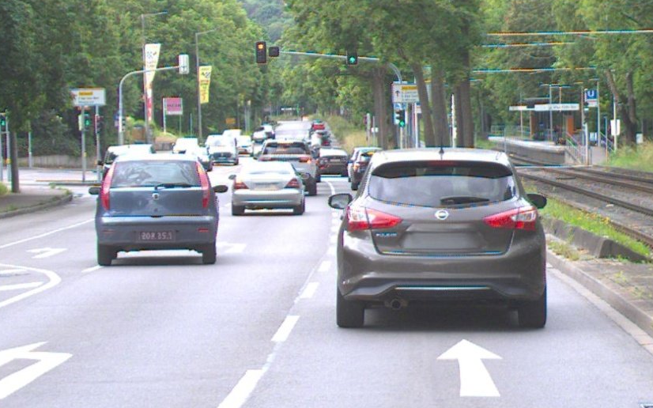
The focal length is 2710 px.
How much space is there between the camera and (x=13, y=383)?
705 inches

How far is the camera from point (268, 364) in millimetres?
19428

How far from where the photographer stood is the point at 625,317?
24.1 m

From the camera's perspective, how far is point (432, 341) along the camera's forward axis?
21.2m

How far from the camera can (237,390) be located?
17237 millimetres

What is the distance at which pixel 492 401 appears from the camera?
645 inches

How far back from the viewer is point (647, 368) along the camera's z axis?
1886cm

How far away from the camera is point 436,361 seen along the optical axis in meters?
19.4
